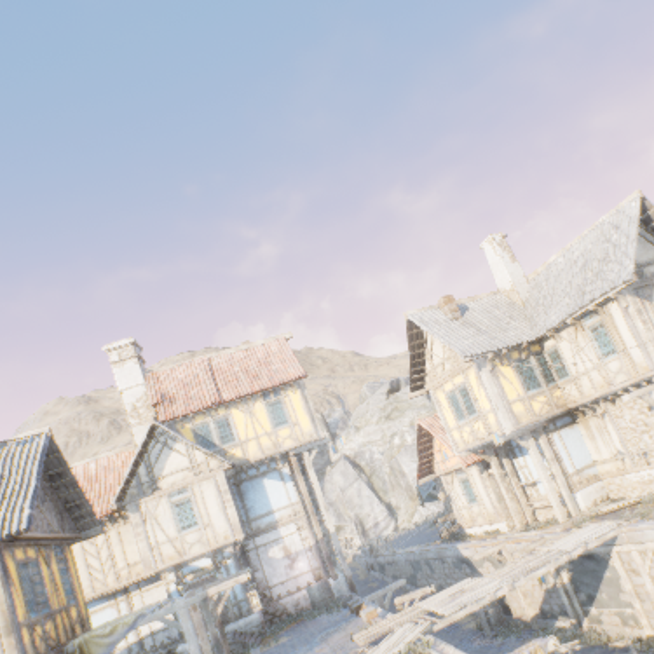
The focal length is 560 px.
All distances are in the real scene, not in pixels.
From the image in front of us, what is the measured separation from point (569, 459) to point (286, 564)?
1297cm

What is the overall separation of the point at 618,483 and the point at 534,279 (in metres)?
9.09

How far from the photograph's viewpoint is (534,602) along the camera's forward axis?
2007 cm

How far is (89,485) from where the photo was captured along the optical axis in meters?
26.1

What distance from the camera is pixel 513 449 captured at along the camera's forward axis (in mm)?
22787

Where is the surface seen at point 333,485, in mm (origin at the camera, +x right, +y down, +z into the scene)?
(1012, 18181, 61905)

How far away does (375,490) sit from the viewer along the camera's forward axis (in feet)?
198

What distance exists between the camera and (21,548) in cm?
1467

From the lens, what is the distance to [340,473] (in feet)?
204

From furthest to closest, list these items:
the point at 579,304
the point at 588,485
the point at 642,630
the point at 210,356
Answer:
1. the point at 210,356
2. the point at 588,485
3. the point at 579,304
4. the point at 642,630

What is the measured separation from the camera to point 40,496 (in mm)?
16586

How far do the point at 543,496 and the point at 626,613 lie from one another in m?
5.96

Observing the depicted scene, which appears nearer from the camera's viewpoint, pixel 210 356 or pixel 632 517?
pixel 632 517

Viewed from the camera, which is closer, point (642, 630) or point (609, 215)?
point (642, 630)

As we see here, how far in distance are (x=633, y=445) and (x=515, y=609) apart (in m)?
8.36

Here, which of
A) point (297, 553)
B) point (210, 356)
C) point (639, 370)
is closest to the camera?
point (639, 370)

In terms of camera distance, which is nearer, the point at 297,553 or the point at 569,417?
the point at 569,417

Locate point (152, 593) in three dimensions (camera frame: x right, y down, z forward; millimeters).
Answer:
(-7411, 11650, 24217)

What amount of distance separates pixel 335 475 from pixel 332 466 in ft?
4.73

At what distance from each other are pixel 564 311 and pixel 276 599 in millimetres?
16959

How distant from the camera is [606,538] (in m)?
15.4

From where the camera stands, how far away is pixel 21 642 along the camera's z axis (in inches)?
502

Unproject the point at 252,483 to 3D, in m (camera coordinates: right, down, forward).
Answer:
(-3.29, 7.27, 25.38)
